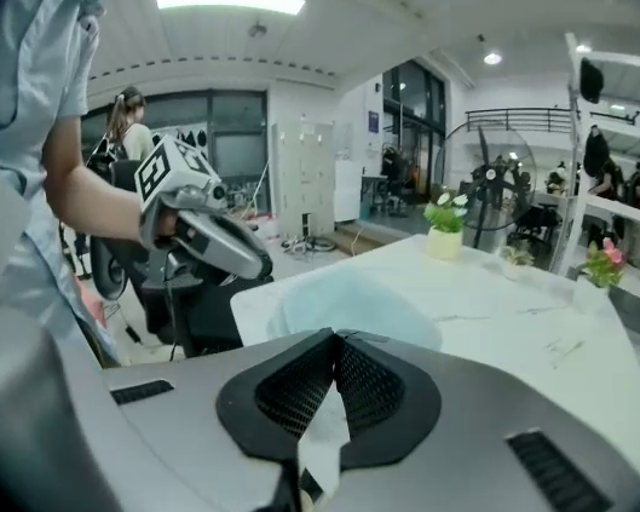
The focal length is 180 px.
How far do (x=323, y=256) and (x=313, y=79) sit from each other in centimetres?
297.3

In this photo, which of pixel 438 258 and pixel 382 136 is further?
pixel 382 136

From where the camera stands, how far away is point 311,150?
246.1 cm

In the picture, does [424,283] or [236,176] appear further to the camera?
[236,176]

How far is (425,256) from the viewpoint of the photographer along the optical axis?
0.488m

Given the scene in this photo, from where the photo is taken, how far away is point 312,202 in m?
2.755

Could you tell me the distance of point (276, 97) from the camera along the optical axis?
2.310m

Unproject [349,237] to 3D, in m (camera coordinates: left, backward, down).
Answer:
(-0.443, -2.761, -0.275)

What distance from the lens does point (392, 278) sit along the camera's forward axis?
0.390 m

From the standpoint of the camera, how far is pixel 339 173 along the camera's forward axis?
2762 mm

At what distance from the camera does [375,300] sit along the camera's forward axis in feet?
1.068

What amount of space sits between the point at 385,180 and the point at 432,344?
12.295 feet

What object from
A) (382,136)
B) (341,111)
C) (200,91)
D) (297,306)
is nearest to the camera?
(297,306)

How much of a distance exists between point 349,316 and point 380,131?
427.3 cm

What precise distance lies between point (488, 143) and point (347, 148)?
2.415 m

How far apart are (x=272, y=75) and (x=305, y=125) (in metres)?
1.059

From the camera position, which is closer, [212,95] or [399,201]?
[212,95]

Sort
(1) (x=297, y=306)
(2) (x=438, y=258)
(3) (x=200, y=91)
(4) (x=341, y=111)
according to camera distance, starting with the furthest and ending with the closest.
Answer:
1. (4) (x=341, y=111)
2. (3) (x=200, y=91)
3. (2) (x=438, y=258)
4. (1) (x=297, y=306)

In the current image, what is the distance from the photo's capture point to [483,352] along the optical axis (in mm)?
185

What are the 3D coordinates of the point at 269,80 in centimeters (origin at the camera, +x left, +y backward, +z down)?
(86.5, -212.6, -273.2)

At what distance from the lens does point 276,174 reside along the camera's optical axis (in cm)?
252.5

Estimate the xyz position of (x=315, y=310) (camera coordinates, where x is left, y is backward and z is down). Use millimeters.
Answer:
(9, -311, 94)

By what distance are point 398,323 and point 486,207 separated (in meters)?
1.386
